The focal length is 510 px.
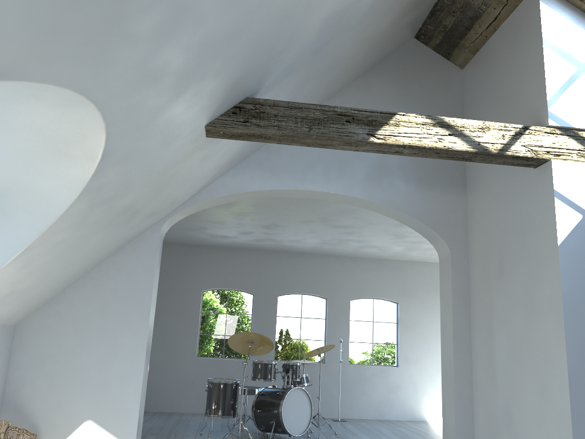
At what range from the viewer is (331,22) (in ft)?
10.6

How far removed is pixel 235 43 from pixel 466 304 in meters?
3.11

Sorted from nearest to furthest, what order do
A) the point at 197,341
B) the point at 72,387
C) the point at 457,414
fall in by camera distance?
1. the point at 72,387
2. the point at 457,414
3. the point at 197,341

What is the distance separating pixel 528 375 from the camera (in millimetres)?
3537

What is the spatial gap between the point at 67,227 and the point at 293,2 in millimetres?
1859

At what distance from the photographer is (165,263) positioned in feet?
30.6

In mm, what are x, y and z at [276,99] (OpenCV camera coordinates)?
(-116, -890, 3751)

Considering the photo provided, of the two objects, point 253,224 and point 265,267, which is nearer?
point 253,224

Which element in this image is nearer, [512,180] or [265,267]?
[512,180]

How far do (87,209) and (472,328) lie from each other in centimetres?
327

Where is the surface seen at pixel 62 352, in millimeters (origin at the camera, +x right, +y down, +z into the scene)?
(-1807, 1048, 3981)

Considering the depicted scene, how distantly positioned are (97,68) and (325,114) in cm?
168

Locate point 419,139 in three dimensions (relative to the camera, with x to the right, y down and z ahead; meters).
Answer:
(0.85, -0.54, 3.39)

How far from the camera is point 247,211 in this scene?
676 centimetres

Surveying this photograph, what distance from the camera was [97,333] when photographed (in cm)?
405

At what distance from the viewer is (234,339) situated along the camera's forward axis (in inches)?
265

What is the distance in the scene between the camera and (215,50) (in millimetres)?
2511

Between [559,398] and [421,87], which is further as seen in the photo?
[421,87]

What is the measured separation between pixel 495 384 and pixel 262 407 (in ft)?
12.3

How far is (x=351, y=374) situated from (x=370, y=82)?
19.9 feet

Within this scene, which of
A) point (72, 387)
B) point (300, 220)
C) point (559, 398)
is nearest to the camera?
point (559, 398)

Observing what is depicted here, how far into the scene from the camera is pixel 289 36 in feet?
9.76

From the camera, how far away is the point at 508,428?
3.73m
